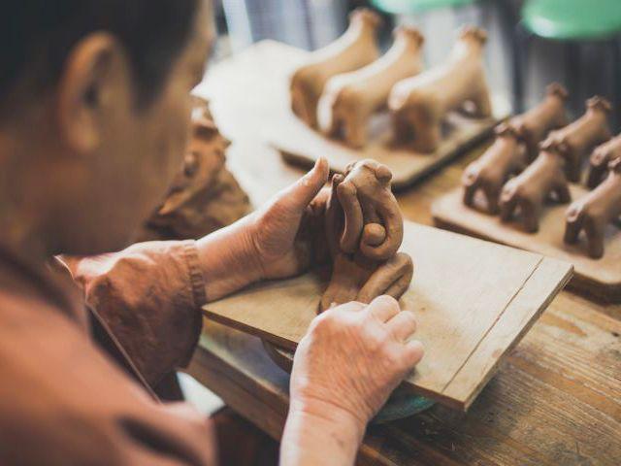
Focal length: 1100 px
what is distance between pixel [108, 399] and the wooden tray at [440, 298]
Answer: 44.4 cm
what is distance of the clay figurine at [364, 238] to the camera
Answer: 108.3 cm
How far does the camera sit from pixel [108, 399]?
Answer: 76.0 cm
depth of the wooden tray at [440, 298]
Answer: 110.9 cm
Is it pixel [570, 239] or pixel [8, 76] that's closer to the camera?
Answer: Pixel [8, 76]
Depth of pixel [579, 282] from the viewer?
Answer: 123.2 cm
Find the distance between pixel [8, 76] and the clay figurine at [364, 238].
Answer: 44.5 cm
